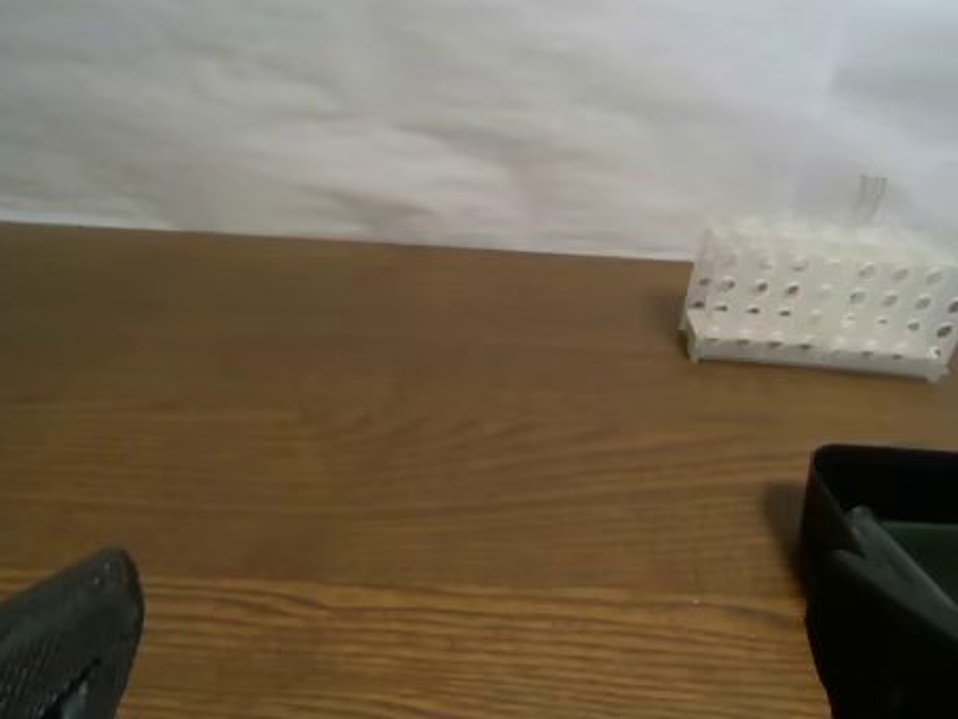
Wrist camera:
Q: Compute the lateral displacement of the rack @ column 838, row 301 from the center of the fingertips. Give it in cm. No need to be exact.
A: 24 right
